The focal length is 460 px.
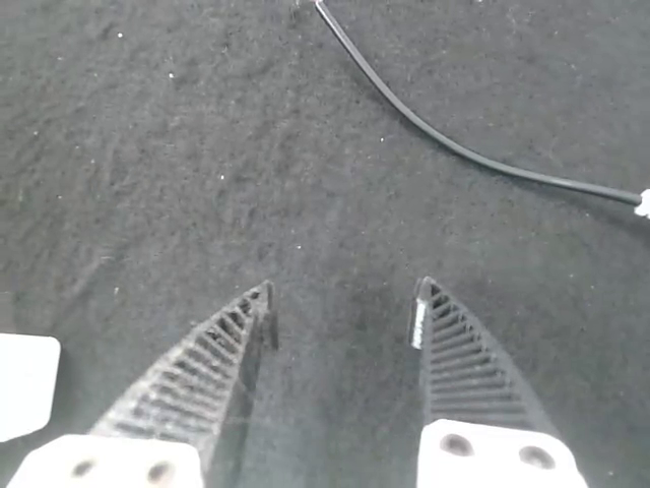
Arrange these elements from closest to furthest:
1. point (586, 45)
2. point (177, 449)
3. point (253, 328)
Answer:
point (177, 449), point (253, 328), point (586, 45)

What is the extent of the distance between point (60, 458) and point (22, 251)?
0.114 m

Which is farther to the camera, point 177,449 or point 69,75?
point 69,75

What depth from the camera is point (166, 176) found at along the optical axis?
166mm

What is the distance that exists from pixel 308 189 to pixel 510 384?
94 millimetres

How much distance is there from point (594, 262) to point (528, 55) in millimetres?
77

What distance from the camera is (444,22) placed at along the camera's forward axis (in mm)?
172

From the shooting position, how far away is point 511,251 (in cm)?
15.2

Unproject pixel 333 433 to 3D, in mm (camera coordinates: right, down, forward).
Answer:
(4, 61, 143)

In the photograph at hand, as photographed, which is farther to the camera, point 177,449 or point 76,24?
point 76,24

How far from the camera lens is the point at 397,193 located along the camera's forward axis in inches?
6.26

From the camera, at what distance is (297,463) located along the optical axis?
142 mm

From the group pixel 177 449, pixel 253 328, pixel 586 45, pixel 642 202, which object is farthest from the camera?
pixel 586 45

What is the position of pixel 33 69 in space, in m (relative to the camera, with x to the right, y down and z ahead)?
(-0.111, -0.065, 0.179)

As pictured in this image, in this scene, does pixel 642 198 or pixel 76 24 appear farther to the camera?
pixel 76 24

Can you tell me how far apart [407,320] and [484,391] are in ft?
0.197

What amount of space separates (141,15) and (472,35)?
127 mm

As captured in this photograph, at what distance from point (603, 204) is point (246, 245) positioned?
0.120 m

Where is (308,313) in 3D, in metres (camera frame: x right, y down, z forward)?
(-0.004, 0.025, 0.152)

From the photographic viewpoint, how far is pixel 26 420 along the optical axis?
144 mm

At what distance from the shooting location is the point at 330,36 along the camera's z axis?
0.174 meters

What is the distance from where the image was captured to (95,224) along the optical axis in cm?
16.4

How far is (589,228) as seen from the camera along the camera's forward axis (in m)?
0.152
